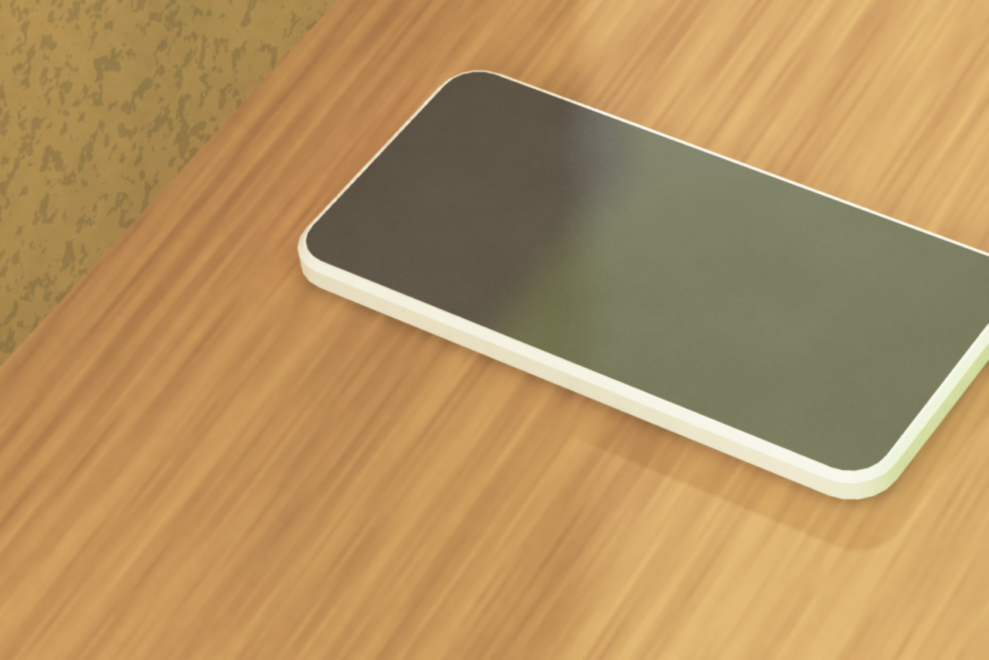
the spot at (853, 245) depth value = 87 centimeters
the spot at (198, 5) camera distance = 91 centimeters
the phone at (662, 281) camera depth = 87 centimeters
